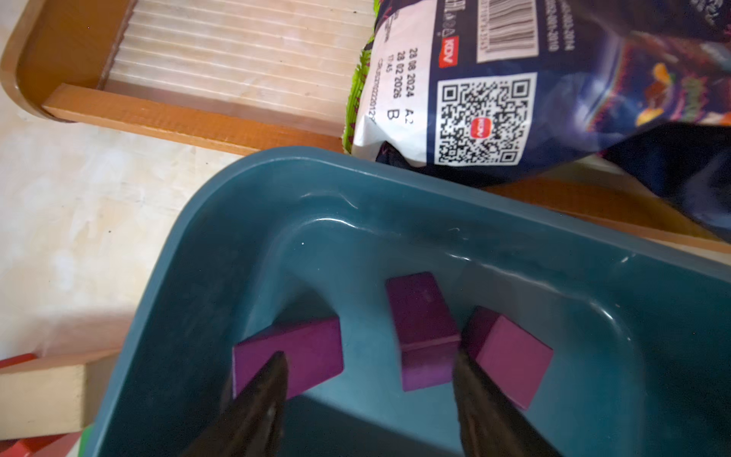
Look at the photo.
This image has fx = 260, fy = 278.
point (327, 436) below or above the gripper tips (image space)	Below.
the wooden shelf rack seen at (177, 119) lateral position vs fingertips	11.5cm left.
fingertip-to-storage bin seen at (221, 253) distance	8.1cm.
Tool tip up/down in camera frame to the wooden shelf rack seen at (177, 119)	Up.
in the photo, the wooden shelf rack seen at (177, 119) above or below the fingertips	Above.
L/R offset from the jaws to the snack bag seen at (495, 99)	4.4cm right.
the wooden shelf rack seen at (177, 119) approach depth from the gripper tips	9.8cm.
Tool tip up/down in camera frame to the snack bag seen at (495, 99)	Up.
